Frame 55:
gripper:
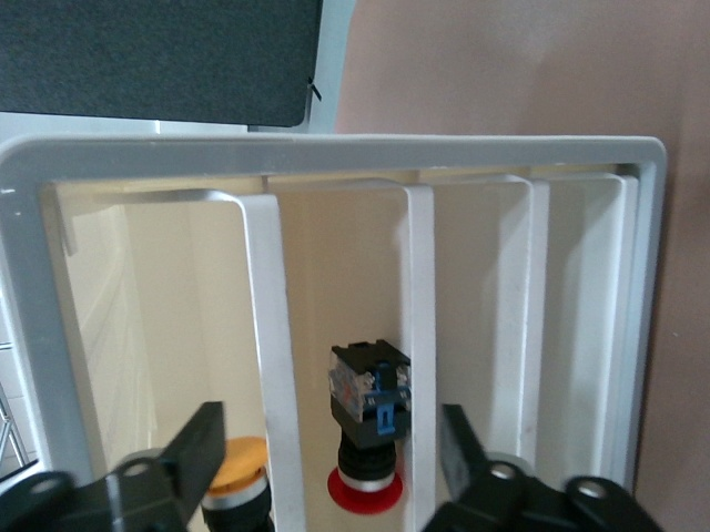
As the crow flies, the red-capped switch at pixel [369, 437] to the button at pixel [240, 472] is 59 millimetres.
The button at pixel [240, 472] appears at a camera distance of 170 millimetres.
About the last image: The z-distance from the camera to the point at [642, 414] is 262 millimetres.
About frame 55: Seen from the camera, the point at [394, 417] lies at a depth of 199 millimetres.
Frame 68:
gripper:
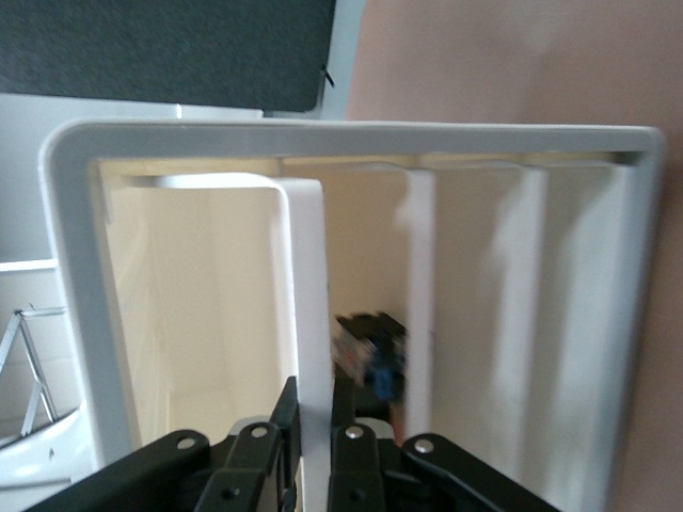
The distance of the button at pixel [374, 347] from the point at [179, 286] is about 168 millimetres.
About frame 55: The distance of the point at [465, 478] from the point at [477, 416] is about 153 millimetres.
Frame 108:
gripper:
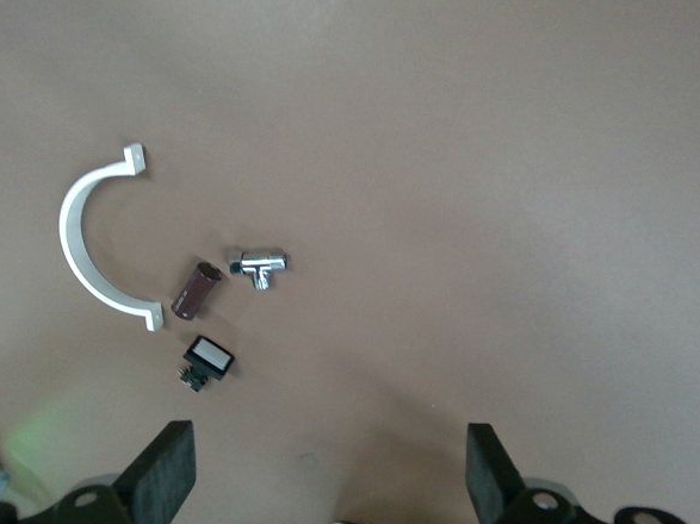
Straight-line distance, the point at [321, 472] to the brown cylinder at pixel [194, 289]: 290 millimetres.
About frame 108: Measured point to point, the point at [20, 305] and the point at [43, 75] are 261 millimetres apart.
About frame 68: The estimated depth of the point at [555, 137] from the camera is 196 millimetres.
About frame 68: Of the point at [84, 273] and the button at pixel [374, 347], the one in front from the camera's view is the point at [84, 273].
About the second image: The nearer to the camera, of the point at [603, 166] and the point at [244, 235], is the point at [603, 166].
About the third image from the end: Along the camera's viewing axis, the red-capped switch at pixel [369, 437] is 198 millimetres out.
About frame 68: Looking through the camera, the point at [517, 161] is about 206 millimetres away.
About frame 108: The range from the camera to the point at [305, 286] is 507 millimetres.
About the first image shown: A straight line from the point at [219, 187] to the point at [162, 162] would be 25 millimetres long.
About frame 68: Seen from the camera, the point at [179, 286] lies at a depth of 302 millimetres.
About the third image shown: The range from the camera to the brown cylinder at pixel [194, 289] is 492 millimetres.
